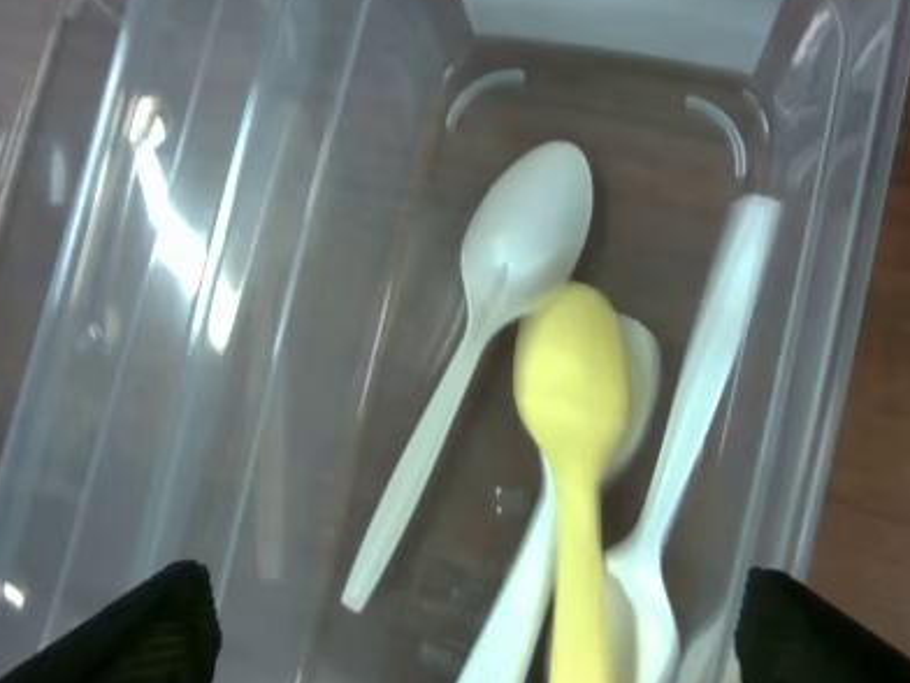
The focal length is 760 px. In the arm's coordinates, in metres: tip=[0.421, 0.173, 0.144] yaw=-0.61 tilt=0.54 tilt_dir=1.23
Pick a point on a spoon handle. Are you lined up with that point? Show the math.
Spoon handle: pixel (423, 447)
Spot straight below the gripper: (547, 485)
Offset right in the picture ≈ -0.042 m
Offset up in the picture ≈ 0.008 m
Picture right, in the arm's axes = (cos(yaw), sin(yaw)) = (cos(-0.61), sin(-0.61)) = (0.820, -0.573)
Picture up, in the arm's axes = (-sin(yaw), cos(yaw)) = (0.573, 0.820)
Move = offset right * picture right + offset up * picture up = -0.042 * (0.820, -0.573) + 0.008 * (0.573, 0.820) = (-0.030, 0.031) m
Target = tip + move = (0.421, 0.173) + (-0.030, 0.031) = (0.391, 0.204) m
Distance to move = sqrt((-0.030)^2 + 0.031^2) = 0.043 m
Lined up (within 0.02 m)? 0.043 >= 0.02, so no
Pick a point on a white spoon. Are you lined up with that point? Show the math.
White spoon: pixel (525, 231)
Spot straight below the gripper: (547, 485)
Offset right in the picture ≈ -0.007 m
Offset up in the picture ≈ 0.077 m
Picture right, in the arm's axes = (cos(yaw), sin(yaw)) = (cos(-0.61), sin(-0.61)) = (0.820, -0.573)
Picture up, in the arm's axes = (-sin(yaw), cos(yaw)) = (0.573, 0.820)
Move = offset right * picture right + offset up * picture up = -0.007 * (0.820, -0.573) + 0.077 * (0.573, 0.820) = (0.038, 0.067) m
Target = tip + move = (0.421, 0.173) + (0.038, 0.067) = (0.459, 0.240) m
Distance to move = sqrt(0.038^2 + 0.067^2) = 0.077 m
Lined up (within 0.02 m)? 0.077 >= 0.02, so no
